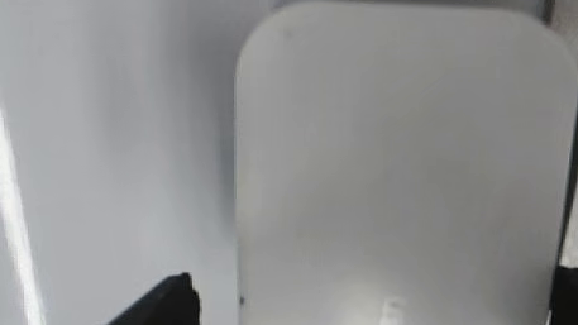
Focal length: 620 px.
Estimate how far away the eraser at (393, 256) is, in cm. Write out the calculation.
Real size ~ 6.1 cm
Edges: (239, 256), (555, 256)
Size in pixels = 555 - 239 = 316 px
Depth = focal length * real size / size in pixels = 620 * 6.1 / 316 = 12.0 cm
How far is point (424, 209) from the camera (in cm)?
11.5
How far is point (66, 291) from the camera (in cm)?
17.0
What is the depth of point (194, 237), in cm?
16.1
